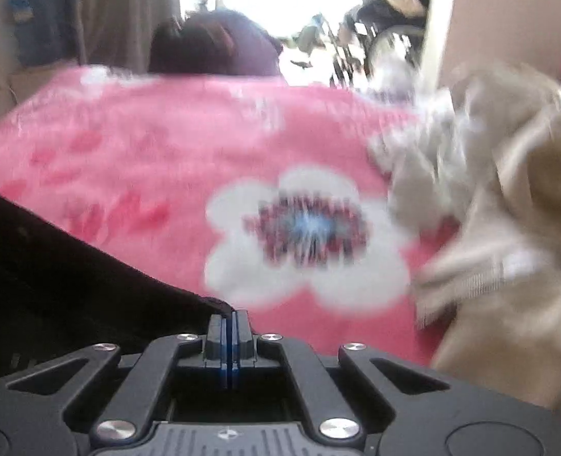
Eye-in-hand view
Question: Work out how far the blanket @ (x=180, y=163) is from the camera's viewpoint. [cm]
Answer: 48.9 centimeters

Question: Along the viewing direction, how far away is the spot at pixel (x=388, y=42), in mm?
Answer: 1857 millimeters

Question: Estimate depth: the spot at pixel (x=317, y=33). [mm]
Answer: 2133 millimeters

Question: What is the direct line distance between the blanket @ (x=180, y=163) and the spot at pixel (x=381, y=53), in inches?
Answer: 70.2 inches

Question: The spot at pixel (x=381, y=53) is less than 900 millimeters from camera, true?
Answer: no

